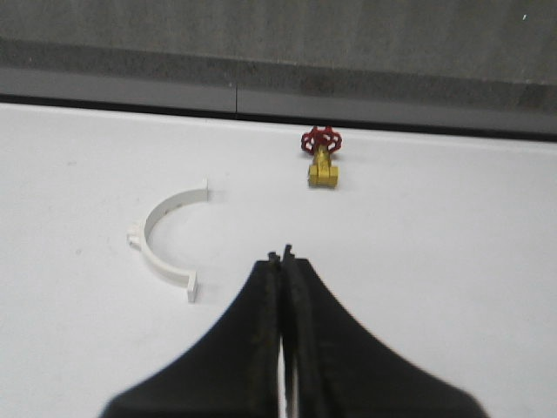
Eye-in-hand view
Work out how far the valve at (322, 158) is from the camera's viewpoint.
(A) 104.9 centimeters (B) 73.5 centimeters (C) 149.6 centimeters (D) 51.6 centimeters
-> D
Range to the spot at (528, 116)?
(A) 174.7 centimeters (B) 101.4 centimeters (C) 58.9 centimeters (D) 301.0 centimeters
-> C
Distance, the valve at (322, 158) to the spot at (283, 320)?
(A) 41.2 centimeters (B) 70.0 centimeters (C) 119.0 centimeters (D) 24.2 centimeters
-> A
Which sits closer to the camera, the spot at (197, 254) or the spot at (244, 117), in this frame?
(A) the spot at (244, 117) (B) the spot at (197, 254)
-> B
